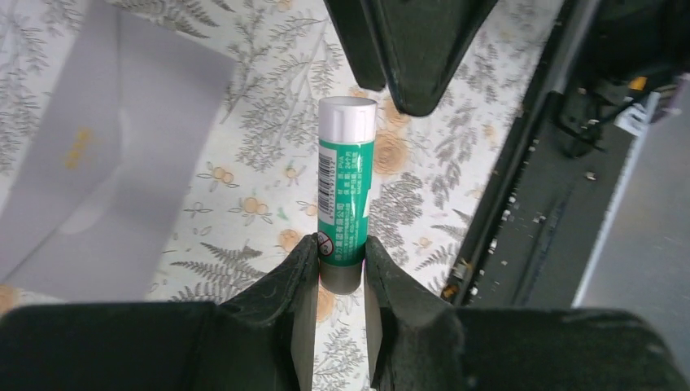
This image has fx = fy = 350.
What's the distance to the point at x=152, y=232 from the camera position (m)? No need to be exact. The camera is 0.28 m from the point at x=152, y=232.
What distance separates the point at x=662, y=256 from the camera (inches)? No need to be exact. I'd estimate 16 in.
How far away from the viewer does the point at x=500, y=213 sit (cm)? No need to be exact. About 35 cm from the camera.
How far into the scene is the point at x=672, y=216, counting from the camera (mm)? It's about 407 mm away.
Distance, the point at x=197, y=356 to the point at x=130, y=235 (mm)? Approximately 280 mm.
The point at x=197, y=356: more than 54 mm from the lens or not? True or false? false
